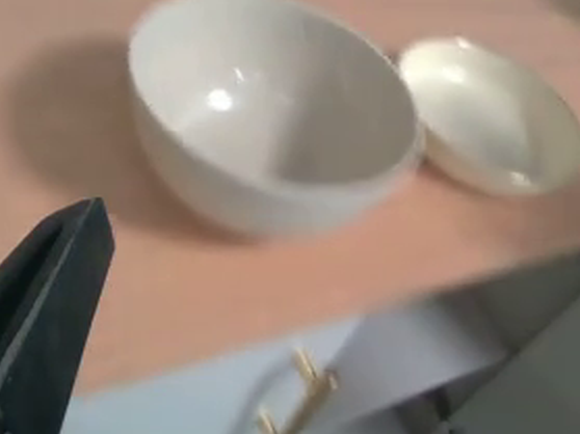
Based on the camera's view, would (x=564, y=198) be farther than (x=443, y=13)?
No

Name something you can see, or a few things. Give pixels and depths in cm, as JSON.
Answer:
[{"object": "bowl", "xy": [275, 111], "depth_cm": 36.0}]

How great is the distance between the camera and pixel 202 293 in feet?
0.901

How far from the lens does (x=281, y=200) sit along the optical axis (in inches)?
10.46

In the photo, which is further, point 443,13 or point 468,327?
point 468,327

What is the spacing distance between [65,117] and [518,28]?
0.419 metres

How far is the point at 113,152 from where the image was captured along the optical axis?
1.042 feet

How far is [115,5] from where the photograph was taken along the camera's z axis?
0.406m

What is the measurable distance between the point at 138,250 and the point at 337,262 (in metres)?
0.090

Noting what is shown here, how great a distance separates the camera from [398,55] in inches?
18.74

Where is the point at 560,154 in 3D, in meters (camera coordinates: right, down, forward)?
(0.178, -0.041, 0.443)

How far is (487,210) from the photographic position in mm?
379

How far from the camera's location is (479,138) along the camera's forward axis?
432mm

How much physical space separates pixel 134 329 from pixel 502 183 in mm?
227

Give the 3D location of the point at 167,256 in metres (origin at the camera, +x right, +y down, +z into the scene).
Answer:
(-0.050, 0.016, 0.283)

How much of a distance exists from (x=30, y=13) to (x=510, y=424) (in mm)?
728

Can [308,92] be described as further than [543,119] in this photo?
No

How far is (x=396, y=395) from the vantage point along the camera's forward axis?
730 mm
